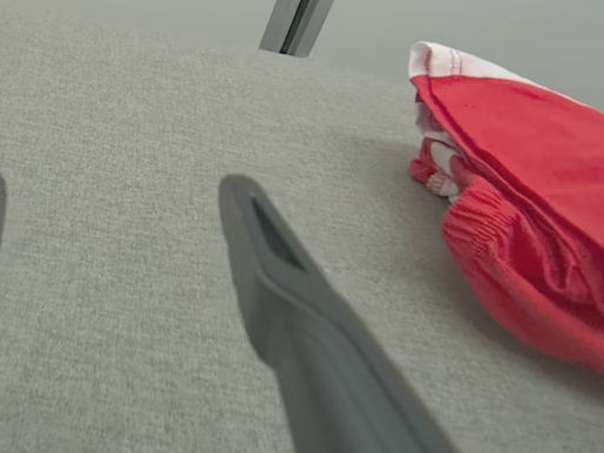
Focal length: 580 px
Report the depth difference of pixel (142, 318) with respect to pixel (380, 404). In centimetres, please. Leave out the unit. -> 12.7
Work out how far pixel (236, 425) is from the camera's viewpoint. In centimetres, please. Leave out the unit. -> 18.7
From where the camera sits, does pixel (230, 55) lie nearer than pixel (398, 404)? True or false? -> false
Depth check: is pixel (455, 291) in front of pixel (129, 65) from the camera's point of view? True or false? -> true
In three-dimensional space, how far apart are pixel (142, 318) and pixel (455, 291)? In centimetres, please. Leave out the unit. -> 13.9
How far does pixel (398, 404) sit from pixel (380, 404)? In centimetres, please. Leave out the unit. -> 0.2
